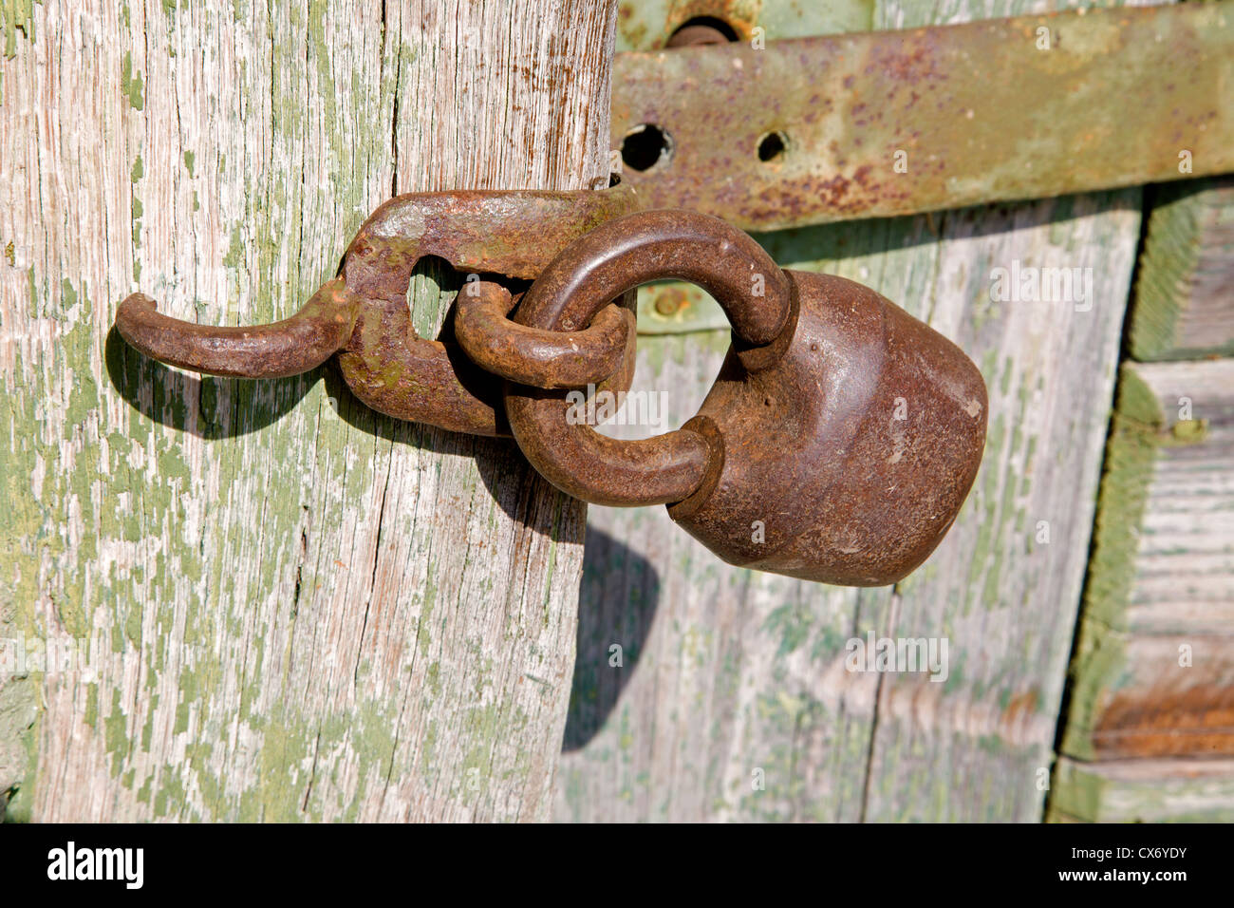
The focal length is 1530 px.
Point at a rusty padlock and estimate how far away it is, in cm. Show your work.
Location: (776, 411)
Edges: (525, 300), (965, 493)
Size in the image = sqrt((965 - 525)^2 + (493 - 300)^2) = 480 px
Real size ≈ 11.1 cm
Distance = focal length * real size / size in the image = 1530 * 11.1 / 480 = 35.4 cm
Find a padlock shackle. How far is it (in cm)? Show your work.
Location: (607, 282)
Edges: (570, 492), (711, 217)
Size in the image = sqrt((711 - 570)^2 + (492 - 217)^2) = 309 px
Real size ≈ 6.7 cm
Distance = focal length * real size / size in the image = 1530 * 6.7 / 309 = 33.2 cm
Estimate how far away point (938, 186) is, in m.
0.459
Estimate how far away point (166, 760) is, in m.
0.376
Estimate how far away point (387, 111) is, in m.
0.330
